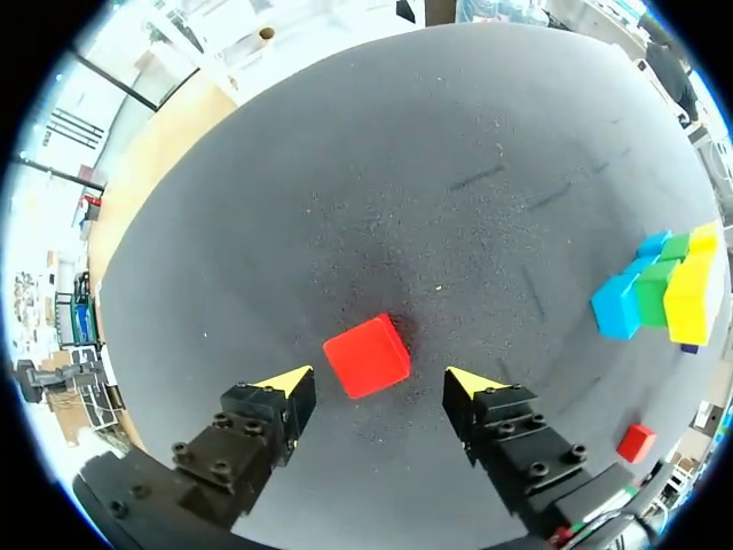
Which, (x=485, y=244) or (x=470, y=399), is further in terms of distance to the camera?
(x=485, y=244)

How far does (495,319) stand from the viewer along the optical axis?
4.73 inches

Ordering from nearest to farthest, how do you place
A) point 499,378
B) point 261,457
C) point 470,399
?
point 261,457, point 470,399, point 499,378

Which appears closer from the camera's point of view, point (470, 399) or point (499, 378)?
point (470, 399)

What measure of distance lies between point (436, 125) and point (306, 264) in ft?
0.399

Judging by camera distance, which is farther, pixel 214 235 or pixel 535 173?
pixel 214 235

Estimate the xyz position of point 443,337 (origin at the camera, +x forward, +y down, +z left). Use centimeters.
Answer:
(12.3, 3.0, -3.5)

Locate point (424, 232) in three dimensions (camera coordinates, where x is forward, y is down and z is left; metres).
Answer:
(0.128, -0.026, -0.025)

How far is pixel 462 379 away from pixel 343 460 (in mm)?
103

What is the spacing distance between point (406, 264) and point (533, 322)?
0.082 metres

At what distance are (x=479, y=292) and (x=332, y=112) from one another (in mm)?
155

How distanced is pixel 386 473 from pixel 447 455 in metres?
0.042

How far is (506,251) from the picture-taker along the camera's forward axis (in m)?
0.121

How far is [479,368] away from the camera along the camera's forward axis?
12.0 cm

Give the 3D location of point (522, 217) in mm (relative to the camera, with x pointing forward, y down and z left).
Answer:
(121, -37, -86)

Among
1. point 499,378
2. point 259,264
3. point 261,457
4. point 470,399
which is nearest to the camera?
point 261,457

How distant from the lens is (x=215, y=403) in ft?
0.447

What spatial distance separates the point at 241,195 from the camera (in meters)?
0.145

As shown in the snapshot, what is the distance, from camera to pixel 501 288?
0.396 feet

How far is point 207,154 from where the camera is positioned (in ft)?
0.511

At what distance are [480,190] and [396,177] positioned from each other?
0.164 ft

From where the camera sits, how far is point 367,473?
0.122 m

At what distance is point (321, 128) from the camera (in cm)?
14.1
